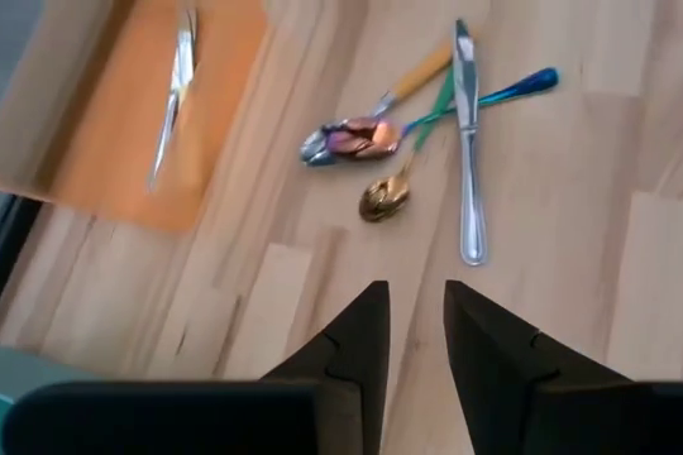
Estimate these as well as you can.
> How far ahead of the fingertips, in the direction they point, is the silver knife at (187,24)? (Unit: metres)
0.373
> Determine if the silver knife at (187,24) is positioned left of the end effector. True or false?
true
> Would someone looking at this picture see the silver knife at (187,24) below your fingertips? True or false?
false
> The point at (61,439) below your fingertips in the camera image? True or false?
true
